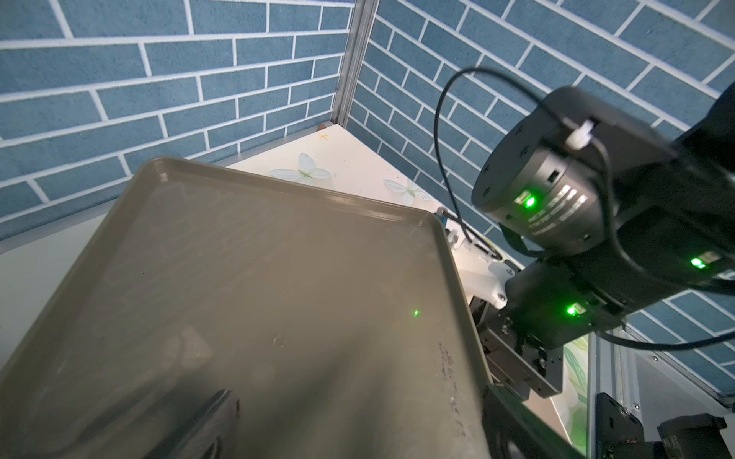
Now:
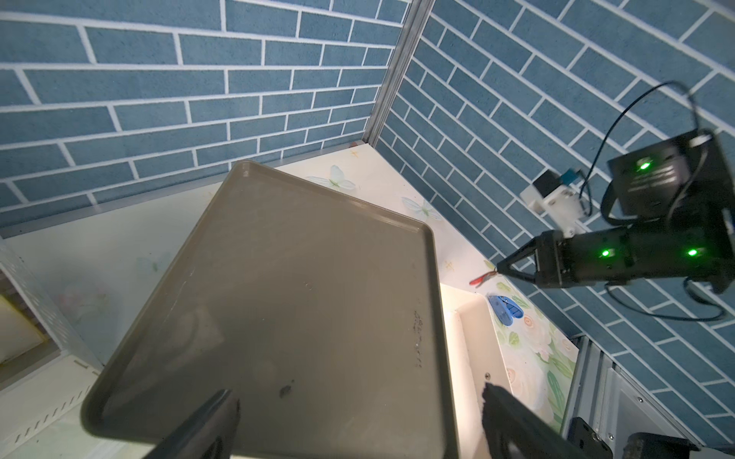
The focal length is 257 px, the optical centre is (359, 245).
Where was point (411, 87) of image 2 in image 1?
[378, 51]
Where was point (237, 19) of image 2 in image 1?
out of view
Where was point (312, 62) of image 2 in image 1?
[256, 27]
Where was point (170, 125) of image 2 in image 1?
[77, 125]
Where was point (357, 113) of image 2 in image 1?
[321, 89]
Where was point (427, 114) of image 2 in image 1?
[399, 82]
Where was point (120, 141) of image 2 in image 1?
[4, 154]
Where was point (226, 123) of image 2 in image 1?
[158, 115]
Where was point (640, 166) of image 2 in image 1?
moved
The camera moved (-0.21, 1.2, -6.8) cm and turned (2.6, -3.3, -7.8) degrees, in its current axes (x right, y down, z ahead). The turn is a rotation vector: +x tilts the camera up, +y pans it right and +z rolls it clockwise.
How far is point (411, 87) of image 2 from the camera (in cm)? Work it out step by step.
Match in image 1: (378, 51)
Lens distortion: small, but non-square pixels can throw off triangulation
Estimated depth ≈ 64.3 cm
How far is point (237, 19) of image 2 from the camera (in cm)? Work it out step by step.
Match in image 1: out of view, so can't triangulate
Estimated depth ≈ 35.5 cm
